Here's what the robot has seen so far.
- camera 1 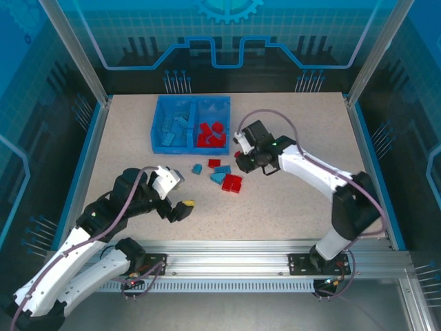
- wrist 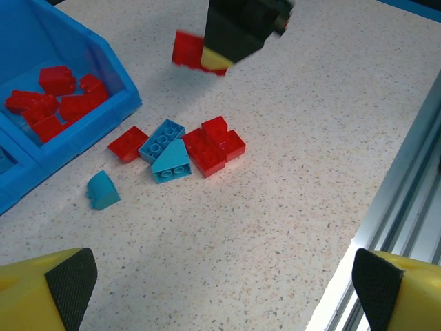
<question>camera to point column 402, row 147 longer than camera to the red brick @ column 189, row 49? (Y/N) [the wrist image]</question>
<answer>Y</answer>
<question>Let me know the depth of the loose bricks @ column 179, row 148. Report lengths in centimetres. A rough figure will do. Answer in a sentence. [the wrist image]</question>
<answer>Looking through the camera, the loose bricks @ column 179, row 148 is about 34 centimetres away.</answer>
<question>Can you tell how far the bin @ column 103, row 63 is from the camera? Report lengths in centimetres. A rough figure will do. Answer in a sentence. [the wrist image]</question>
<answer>The bin @ column 103, row 63 is at a depth of 35 centimetres.</answer>
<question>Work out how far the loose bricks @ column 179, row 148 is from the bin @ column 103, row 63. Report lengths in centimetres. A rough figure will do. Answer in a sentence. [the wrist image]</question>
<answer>The vector from the loose bricks @ column 179, row 148 to the bin @ column 103, row 63 has a length of 15 centimetres.</answer>
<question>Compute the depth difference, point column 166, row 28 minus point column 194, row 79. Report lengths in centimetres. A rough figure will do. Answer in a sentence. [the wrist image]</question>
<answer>With point column 194, row 79 set to zero depth, point column 166, row 28 sits at 7 centimetres.</answer>
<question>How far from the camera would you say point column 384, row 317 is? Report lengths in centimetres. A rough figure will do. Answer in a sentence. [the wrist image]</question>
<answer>The depth of point column 384, row 317 is 8 centimetres.</answer>
